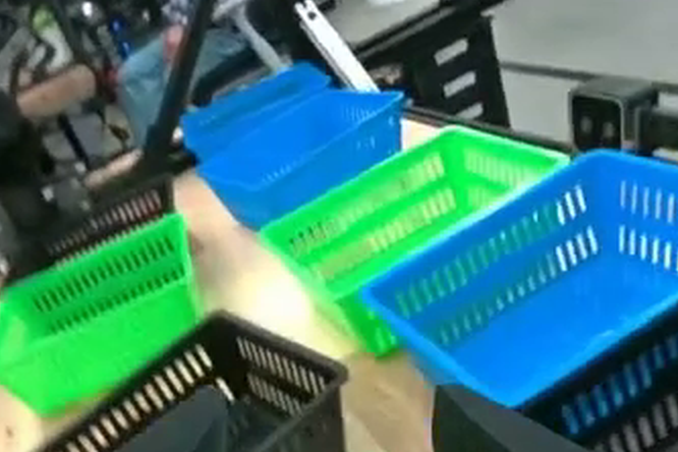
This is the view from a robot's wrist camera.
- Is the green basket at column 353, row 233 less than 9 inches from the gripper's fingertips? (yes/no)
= no
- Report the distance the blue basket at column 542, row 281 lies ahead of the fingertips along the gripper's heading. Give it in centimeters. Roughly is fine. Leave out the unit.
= 24
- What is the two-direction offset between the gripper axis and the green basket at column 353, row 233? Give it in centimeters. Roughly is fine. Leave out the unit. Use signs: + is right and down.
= 5, 5
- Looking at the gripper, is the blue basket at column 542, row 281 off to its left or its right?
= right
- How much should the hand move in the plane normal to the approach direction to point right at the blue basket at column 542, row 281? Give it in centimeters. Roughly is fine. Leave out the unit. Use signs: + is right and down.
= 14, 5
